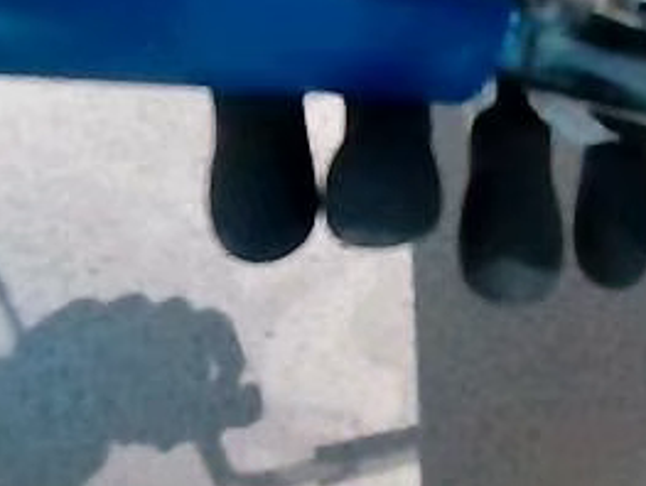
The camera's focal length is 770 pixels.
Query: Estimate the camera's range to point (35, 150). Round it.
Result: Roughly 40 cm.
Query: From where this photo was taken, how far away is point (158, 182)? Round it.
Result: Roughly 42 cm.
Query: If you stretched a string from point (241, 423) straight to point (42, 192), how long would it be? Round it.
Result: Roughly 15 cm.
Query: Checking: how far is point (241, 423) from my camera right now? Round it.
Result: Roughly 43 cm.
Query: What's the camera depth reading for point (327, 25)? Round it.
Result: Roughly 9 cm.
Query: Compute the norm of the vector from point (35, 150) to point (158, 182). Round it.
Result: Roughly 5 cm.
